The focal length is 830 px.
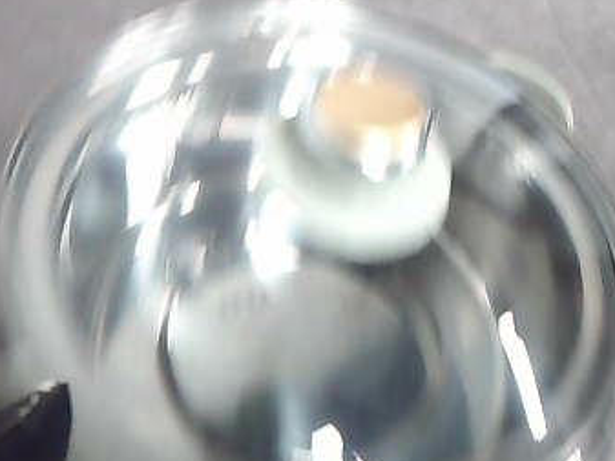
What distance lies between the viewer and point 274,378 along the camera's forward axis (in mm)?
403

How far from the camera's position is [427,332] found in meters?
0.430

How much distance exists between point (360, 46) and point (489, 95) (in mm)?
66

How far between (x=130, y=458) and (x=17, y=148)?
0.133m

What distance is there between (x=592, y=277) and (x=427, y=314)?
0.371 feet

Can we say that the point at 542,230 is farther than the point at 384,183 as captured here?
Yes

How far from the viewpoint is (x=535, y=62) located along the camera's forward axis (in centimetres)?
62.8

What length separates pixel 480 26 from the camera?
25.48 inches

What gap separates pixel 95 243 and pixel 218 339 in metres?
0.095

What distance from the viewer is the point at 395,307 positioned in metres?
0.438

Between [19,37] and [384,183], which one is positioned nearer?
[384,183]

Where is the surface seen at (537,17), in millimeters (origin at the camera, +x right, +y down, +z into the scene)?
(186, -173, 665)

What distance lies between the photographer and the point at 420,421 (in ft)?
1.314

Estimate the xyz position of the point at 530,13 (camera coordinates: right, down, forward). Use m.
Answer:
(0.181, -0.177, 0.668)

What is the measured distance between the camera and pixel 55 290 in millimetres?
290

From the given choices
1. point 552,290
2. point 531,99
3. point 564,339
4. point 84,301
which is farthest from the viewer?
point 531,99

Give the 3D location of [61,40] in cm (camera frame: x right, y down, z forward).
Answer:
(-16.5, -12.8, 57.2)

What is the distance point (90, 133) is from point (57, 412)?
0.227 m

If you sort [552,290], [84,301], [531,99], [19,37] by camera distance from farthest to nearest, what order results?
[19,37] → [531,99] → [552,290] → [84,301]

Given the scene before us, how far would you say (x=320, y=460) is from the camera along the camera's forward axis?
0.386 m

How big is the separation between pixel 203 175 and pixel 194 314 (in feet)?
0.224

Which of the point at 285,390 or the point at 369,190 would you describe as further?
the point at 285,390

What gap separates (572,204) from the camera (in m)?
0.361
